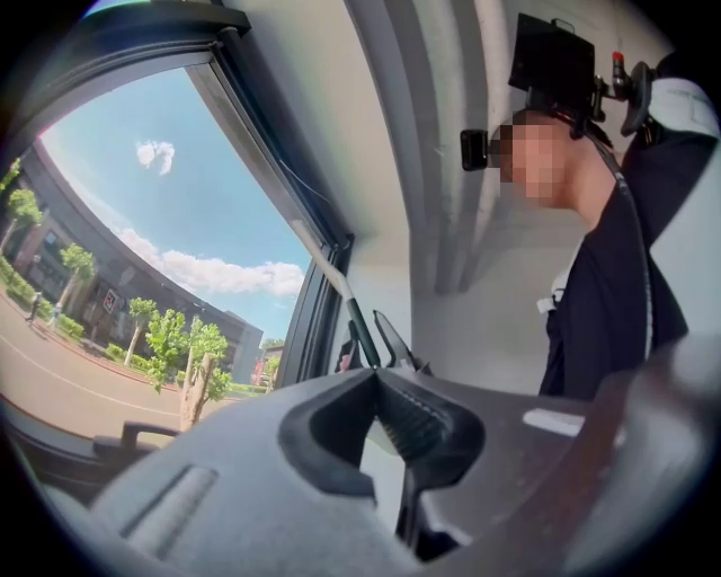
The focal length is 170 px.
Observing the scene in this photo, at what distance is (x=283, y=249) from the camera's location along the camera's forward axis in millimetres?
594

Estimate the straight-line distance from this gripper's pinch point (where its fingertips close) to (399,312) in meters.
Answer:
0.42

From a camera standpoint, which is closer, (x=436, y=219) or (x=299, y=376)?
(x=299, y=376)

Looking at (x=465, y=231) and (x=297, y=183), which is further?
(x=465, y=231)

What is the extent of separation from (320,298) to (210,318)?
335 millimetres

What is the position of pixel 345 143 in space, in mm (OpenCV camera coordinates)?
(-70, -435, 429)

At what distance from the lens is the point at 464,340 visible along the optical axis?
1284 mm

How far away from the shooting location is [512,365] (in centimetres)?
107.2

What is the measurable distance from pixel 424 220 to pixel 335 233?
546 mm

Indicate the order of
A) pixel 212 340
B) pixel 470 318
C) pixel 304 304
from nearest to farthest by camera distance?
pixel 212 340, pixel 304 304, pixel 470 318

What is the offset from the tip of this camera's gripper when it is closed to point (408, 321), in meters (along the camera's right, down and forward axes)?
(0.112, 0.053, 0.387)

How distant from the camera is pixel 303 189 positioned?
1.489ft

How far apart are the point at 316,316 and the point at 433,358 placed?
44.76 inches

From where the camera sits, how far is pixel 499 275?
1444 mm

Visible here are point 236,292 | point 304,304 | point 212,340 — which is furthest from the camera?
point 304,304

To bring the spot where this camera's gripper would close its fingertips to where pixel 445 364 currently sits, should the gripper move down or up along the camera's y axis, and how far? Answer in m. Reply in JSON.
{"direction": "down", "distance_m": 0.573}

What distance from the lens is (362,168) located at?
49.9cm

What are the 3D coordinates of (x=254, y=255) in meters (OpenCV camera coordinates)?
(-0.368, -0.100, 0.488)

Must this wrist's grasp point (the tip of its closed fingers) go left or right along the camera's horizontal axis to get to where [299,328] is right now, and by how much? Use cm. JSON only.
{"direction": "left", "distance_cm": 22.6}

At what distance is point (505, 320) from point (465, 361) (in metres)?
0.52

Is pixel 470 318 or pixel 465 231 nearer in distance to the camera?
pixel 465 231

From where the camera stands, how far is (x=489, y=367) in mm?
1120

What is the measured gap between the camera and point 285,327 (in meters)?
0.56

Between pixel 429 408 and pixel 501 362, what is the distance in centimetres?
159.9

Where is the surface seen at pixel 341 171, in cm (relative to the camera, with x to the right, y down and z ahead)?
(-8.9, -38.9, 51.3)

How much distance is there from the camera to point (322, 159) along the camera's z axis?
18.72 inches

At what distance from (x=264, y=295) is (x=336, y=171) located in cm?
48.2
